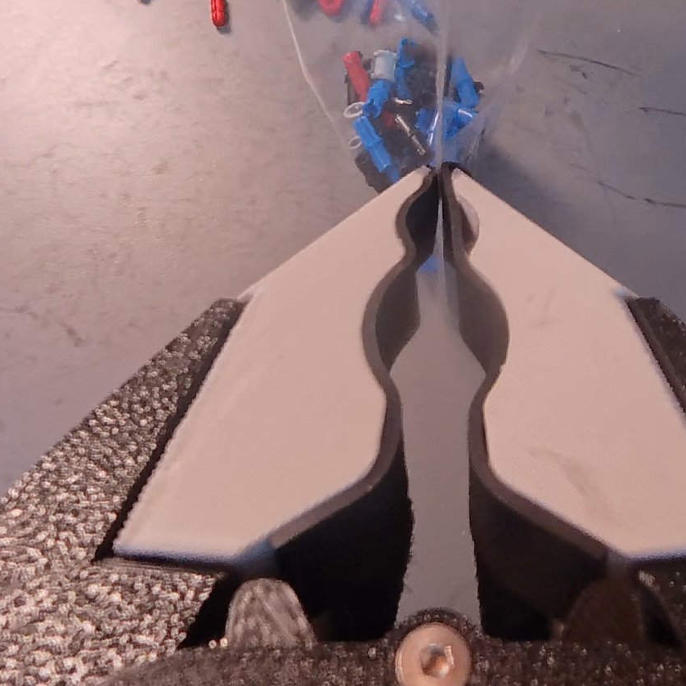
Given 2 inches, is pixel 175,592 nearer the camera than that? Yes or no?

No

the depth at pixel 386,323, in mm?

Looks like 99 millimetres.

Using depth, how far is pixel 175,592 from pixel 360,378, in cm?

Roughly 3.1 centimetres in a straight line.

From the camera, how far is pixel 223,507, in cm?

I'd say 7.5 centimetres.

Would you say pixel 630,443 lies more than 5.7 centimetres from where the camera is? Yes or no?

Yes

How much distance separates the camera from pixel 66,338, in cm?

Estimated at 19.4 centimetres.

